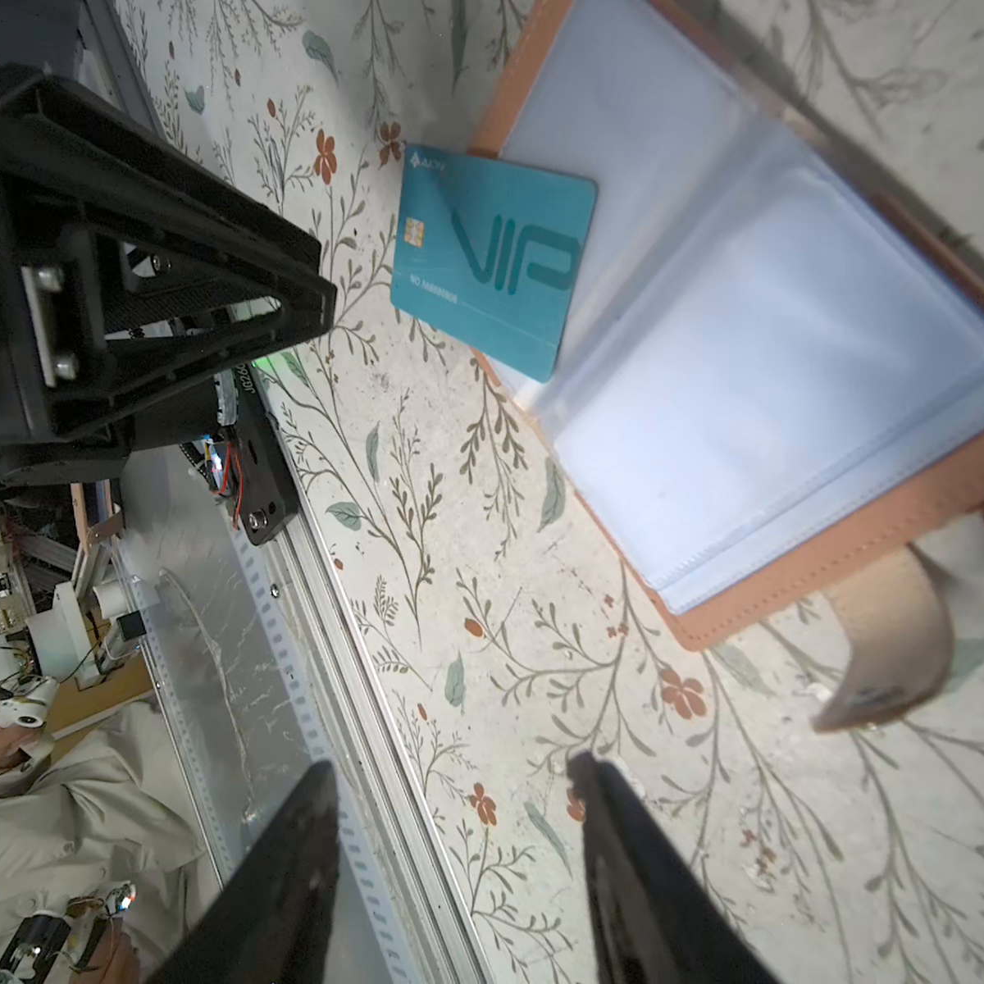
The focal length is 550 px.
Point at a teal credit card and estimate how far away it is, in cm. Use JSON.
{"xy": [495, 220], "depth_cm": 17.8}
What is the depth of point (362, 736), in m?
0.340
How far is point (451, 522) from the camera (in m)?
0.237
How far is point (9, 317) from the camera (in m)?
0.123
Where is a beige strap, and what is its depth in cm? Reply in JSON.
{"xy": [889, 606], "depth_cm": 12.8}
